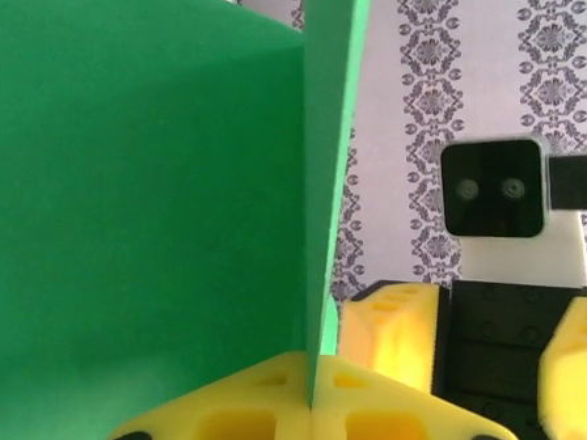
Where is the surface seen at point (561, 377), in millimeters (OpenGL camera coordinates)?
(57, -33, -108)

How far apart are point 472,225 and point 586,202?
4.0 centimetres

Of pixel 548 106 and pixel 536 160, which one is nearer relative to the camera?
pixel 536 160

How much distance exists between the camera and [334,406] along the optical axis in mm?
72

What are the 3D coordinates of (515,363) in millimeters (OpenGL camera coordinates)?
(77, -50, -179)

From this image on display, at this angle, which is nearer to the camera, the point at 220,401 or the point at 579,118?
the point at 220,401

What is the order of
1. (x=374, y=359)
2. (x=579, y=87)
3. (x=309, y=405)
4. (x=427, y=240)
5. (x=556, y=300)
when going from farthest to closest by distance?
(x=427, y=240)
(x=579, y=87)
(x=556, y=300)
(x=374, y=359)
(x=309, y=405)

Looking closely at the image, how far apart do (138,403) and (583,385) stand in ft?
0.313

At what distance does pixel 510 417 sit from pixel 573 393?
0.075m

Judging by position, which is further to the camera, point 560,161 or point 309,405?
point 560,161

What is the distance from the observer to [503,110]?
59.4 centimetres

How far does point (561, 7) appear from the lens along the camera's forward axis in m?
0.550

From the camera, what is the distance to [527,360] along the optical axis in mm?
177

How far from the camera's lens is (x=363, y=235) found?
0.682 m

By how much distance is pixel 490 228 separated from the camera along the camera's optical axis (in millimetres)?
191

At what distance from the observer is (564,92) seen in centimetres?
56.9

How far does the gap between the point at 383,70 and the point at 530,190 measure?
0.477 metres

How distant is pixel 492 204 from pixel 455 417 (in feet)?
0.445

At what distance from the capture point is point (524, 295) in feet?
0.594

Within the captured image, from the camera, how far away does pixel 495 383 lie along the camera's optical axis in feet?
0.595

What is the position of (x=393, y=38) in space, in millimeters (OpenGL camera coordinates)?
(122, 221, -613)

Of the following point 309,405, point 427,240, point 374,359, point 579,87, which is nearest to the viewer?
point 309,405

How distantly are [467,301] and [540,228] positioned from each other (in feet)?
0.123
